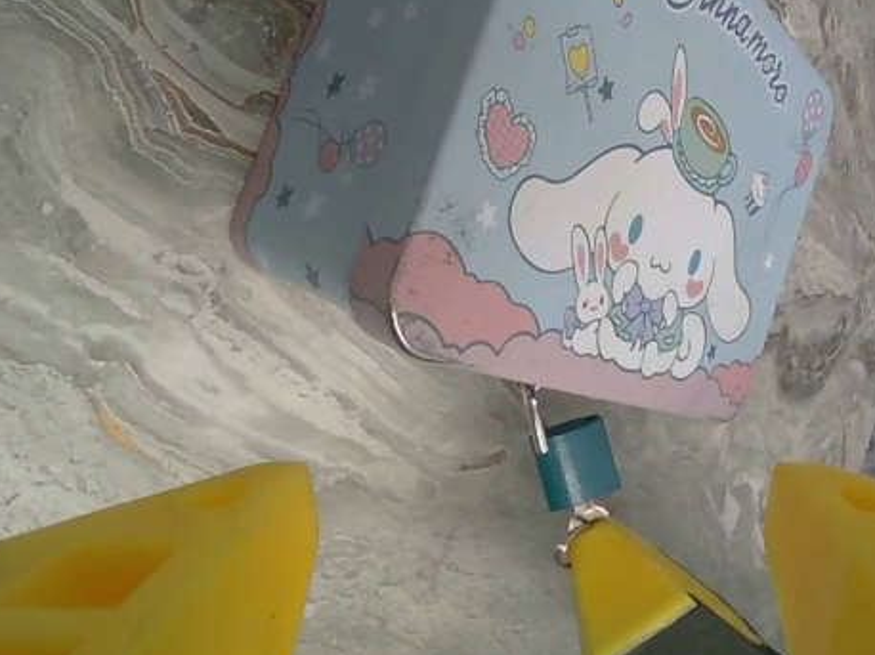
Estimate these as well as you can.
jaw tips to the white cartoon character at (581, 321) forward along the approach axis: 3.7 inches.
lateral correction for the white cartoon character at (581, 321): Right.
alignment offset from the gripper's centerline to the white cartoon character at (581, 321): 0.4 inches right, 1.3 inches down.
